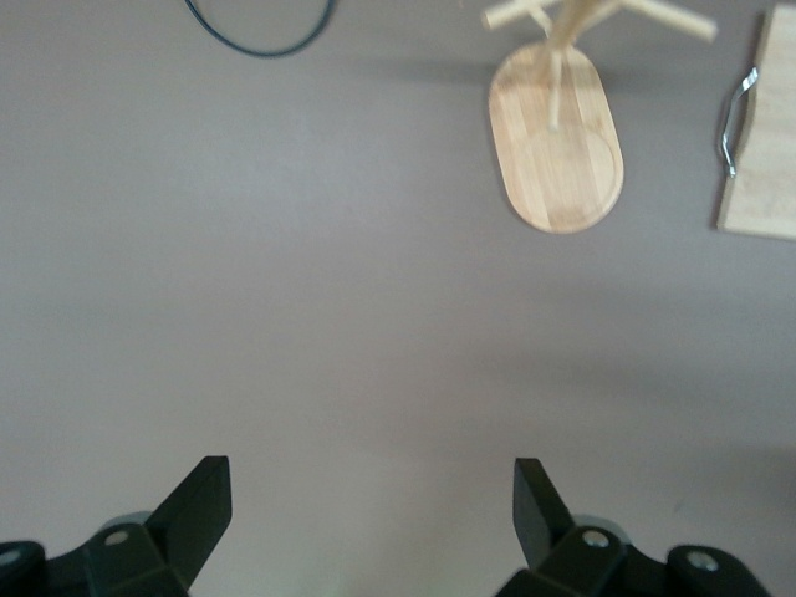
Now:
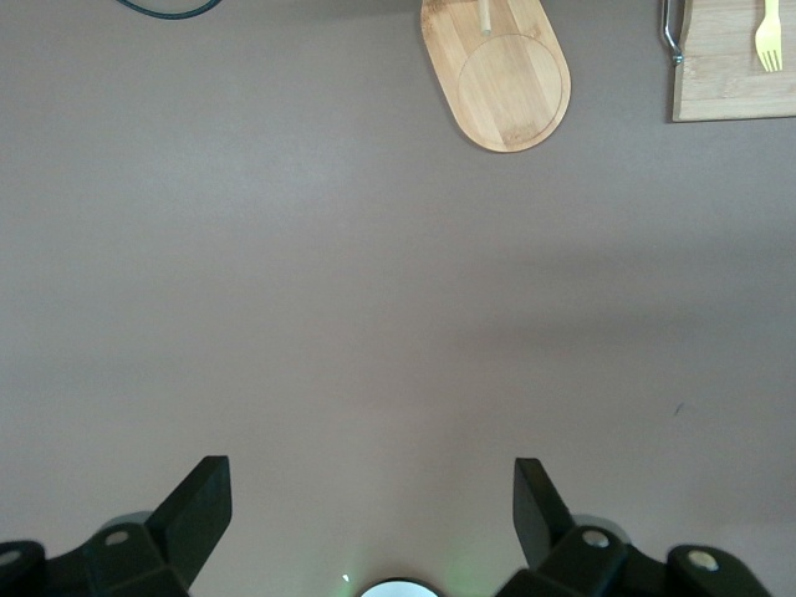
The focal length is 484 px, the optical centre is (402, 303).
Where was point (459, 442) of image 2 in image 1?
[456, 499]
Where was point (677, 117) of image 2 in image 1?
[721, 227]
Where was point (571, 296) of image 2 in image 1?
[589, 378]
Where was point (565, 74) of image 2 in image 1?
[619, 168]
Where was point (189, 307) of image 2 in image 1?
[220, 324]
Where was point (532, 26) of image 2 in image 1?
[595, 120]
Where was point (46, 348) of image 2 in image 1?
[78, 338]
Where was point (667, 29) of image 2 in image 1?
[724, 142]
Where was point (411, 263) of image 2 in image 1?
[440, 319]
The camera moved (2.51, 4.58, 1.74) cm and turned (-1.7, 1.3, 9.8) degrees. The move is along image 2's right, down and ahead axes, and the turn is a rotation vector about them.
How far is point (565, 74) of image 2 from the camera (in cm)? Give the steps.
In image 1: (619, 168)
Lens distortion: small
With the camera's turn undone = (619, 168) rotated by (1.7, -1.3, -9.8) degrees = (581, 120)
Parallax in y = 120 - 74 = 46 px
Pixels from centre = 120 - 303 = -183 px
Depth = (focal length * move down - pixels from centre * move ahead) / parallax = (484 * 4.58 - (-183) * 1.74) / 46 = (2216.72 - (-318.42)) / 46 = 2535.14 / 46 = 55.1 cm
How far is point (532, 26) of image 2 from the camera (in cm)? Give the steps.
In image 1: (595, 120)
Lens distortion: small
With the camera's turn undone = (595, 120) rotated by (1.7, -1.3, -9.8) degrees = (550, 75)
Parallax in y = 75 - 26 = 49 px
Pixels from centre = 75 - 303 = -228 px
Depth = (focal length * move down - pixels from centre * move ahead) / parallax = (484 * 4.58 - (-228) * 1.74) / 49 = (2216.72 - (-396.72)) / 49 = 2613.44 / 49 = 53.3 cm
